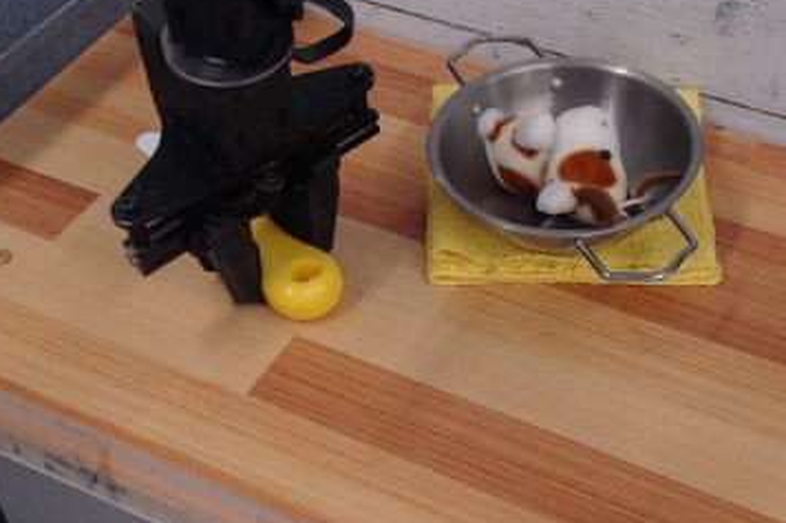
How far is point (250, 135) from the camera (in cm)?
42.6
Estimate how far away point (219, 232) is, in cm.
44.0
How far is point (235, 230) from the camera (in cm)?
44.5
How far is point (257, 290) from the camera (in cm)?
47.6
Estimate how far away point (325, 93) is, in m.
0.457
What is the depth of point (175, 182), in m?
0.432
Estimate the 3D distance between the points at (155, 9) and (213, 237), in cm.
7.5
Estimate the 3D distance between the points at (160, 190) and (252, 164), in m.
0.031
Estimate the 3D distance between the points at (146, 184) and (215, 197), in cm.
2.3
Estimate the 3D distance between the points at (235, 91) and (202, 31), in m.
0.020
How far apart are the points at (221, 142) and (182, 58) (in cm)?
3.1
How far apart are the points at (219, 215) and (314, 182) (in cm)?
3.6
